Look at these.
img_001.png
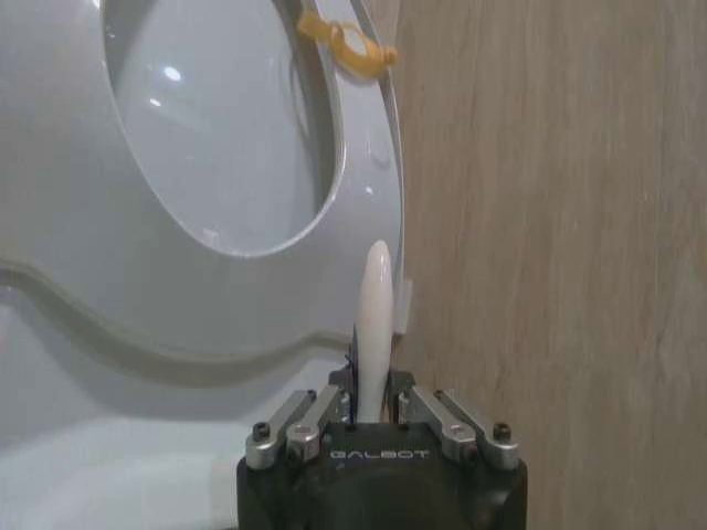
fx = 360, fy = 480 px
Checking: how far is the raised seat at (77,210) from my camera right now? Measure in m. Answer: 0.195 meters
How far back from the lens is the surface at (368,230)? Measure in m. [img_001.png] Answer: 0.341 meters
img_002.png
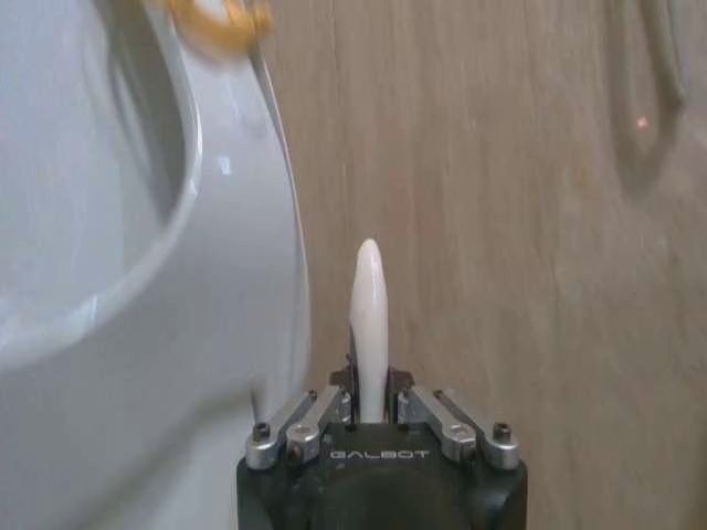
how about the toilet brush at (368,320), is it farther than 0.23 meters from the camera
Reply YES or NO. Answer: NO
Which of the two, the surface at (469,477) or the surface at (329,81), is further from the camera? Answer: The surface at (329,81)
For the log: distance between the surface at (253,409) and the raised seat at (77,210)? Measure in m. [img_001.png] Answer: 0.166 meters
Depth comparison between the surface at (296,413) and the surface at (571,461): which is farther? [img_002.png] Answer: The surface at (571,461)
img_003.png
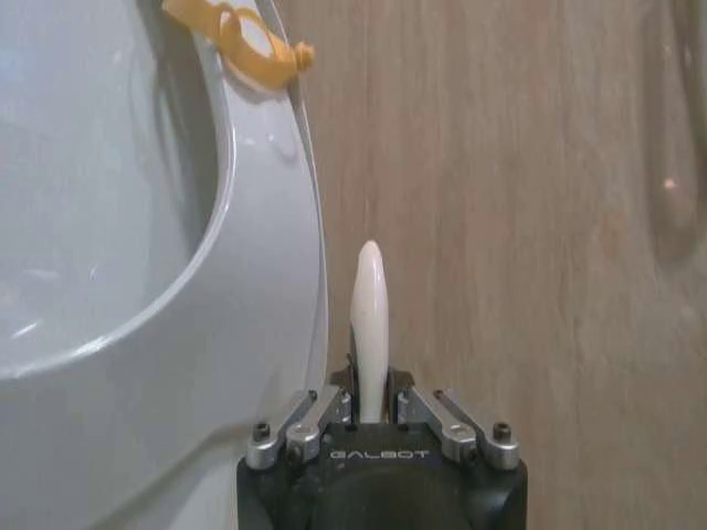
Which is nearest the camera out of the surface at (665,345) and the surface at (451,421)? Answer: The surface at (451,421)
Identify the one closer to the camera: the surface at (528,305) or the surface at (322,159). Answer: The surface at (528,305)
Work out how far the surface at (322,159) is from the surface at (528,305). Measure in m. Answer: 0.338 meters
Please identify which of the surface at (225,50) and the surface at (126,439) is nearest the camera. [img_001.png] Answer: The surface at (126,439)
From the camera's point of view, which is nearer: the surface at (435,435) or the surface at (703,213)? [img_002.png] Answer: The surface at (435,435)
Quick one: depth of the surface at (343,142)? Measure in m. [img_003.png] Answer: 0.555 meters
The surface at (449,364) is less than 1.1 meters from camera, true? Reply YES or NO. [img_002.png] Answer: YES
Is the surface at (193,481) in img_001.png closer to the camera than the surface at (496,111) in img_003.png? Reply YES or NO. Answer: YES
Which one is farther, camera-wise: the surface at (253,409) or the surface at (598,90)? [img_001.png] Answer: The surface at (598,90)
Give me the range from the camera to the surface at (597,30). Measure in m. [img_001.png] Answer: 0.494 meters
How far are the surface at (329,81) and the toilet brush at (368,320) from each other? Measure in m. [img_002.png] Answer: 0.437 meters
